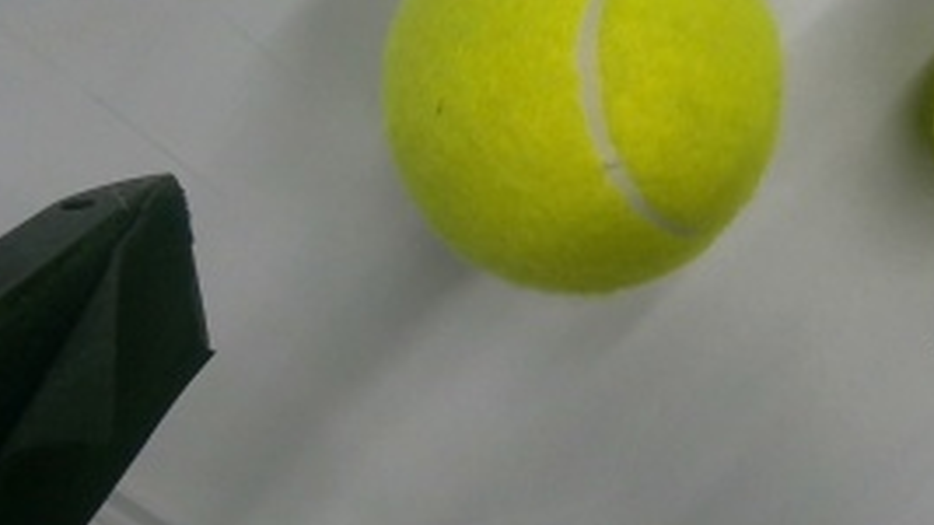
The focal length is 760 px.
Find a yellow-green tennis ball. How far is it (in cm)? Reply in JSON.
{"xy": [585, 75], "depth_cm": 10.0}
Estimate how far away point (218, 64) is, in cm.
15.3
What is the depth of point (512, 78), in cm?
10.2
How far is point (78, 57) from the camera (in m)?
0.149
